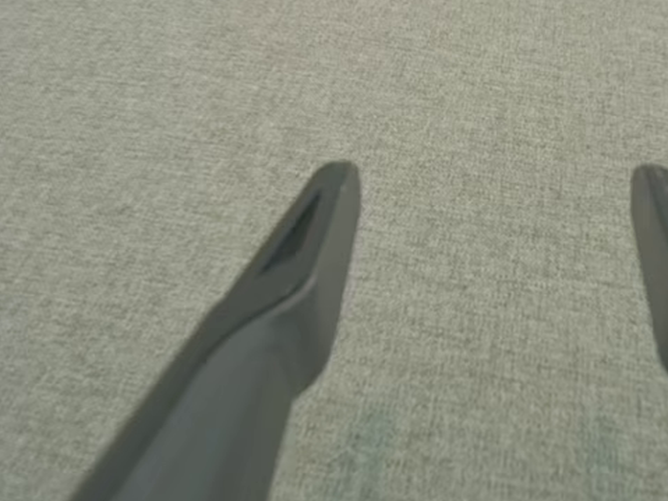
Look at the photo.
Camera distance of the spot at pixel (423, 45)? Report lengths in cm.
22.0
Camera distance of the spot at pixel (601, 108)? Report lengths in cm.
19.6
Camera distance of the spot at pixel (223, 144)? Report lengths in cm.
19.9
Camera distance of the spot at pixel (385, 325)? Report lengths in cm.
16.1
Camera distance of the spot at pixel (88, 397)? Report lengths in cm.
15.9
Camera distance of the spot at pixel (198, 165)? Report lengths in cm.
19.4
